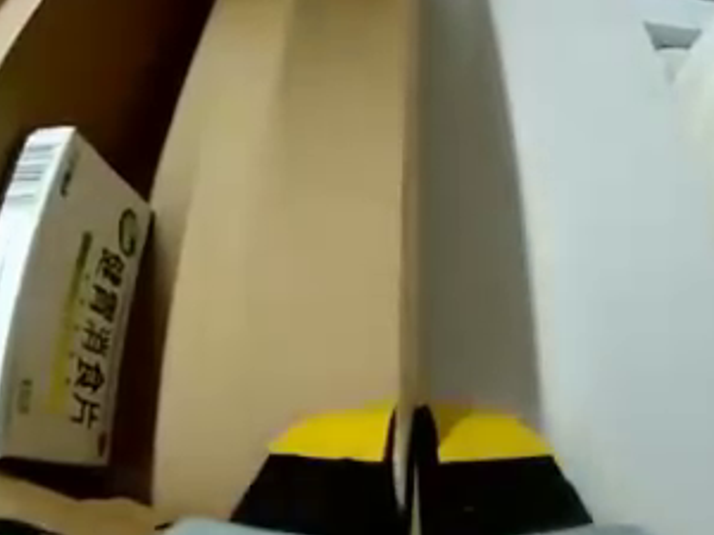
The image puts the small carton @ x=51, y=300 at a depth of 153 mm.
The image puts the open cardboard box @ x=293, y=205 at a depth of 207 mm.
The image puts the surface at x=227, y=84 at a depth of 242 mm.
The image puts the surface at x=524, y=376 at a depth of 169 mm.
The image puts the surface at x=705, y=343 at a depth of 158 mm.
